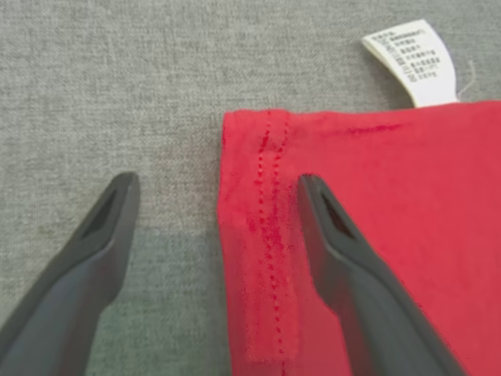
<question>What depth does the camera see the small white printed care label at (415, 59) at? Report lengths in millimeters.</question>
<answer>127 mm</answer>
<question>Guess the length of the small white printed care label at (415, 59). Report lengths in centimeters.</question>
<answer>3.2 cm</answer>
